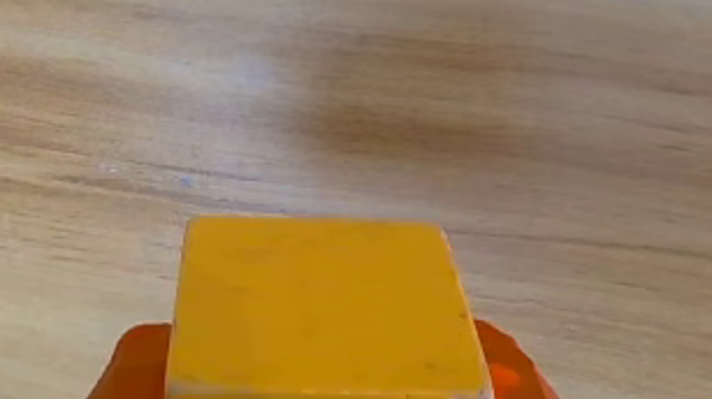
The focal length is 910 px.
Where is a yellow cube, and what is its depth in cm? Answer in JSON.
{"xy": [328, 376], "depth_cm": 11.6}
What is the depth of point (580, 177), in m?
0.206
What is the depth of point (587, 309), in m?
0.219
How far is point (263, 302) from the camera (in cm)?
12.6
